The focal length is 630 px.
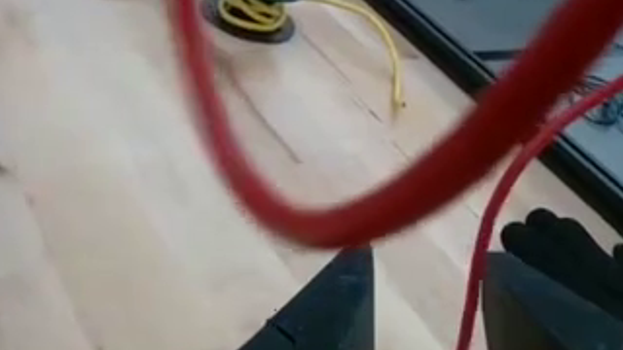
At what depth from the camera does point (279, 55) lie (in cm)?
42.9

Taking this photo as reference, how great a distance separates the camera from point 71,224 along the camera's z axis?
0.270 metres

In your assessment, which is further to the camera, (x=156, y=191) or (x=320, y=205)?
(x=320, y=205)

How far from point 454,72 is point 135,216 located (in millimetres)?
287

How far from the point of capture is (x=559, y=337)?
0.233 ft

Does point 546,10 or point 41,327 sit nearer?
point 41,327

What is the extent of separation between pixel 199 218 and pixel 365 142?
4.96 inches

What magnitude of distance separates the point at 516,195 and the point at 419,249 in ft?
0.336

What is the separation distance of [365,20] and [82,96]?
25.7 cm

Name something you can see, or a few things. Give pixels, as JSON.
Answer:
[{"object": "cord", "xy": [331, 212]}, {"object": "thin red strand", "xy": [468, 323]}]

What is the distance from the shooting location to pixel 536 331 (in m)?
0.077

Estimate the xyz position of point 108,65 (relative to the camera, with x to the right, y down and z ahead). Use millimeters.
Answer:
(-112, -62, 363)

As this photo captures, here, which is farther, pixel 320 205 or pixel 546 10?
pixel 546 10

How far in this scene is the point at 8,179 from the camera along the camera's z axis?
0.279m

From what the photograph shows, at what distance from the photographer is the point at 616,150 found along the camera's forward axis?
2188mm

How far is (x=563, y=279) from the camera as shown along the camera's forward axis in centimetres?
31.6

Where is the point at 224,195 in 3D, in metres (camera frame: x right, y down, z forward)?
(-0.041, 0.010, 0.310)

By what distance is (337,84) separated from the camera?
1.386 feet
